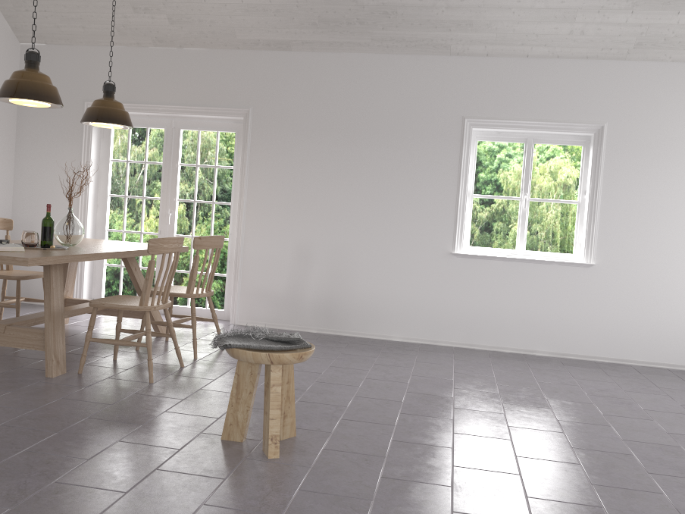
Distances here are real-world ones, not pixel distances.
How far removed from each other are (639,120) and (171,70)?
4.35 metres

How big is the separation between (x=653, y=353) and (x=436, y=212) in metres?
2.25

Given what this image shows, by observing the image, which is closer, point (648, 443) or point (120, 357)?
point (648, 443)

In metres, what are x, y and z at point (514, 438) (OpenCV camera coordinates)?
(0.91, 0.96, 3.58)

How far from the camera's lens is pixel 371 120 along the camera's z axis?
622 centimetres

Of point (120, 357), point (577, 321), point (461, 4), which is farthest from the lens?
point (577, 321)

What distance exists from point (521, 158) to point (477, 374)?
7.26 feet

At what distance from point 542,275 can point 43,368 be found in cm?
412

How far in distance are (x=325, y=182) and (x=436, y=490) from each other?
3925 millimetres

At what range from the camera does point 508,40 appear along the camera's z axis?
19.1 ft

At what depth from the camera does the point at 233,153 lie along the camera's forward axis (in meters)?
6.67

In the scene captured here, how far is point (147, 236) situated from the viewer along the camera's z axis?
686 cm

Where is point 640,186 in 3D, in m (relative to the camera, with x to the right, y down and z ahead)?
(2.59, -0.61, 5.86)

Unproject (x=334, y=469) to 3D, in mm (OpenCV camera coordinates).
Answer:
(-35, 927, 2947)

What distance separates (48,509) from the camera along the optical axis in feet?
7.77

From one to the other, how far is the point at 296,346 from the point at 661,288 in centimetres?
404

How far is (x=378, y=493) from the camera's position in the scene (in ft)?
8.93

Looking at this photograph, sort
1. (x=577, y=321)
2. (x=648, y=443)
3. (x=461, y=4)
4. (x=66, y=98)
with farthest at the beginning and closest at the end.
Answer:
(x=66, y=98), (x=577, y=321), (x=461, y=4), (x=648, y=443)

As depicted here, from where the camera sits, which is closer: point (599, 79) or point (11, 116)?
point (599, 79)

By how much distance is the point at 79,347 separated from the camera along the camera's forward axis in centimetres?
499

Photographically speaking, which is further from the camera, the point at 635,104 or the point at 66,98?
the point at 66,98

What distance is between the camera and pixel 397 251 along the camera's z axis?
623 cm

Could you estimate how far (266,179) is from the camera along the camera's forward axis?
641cm
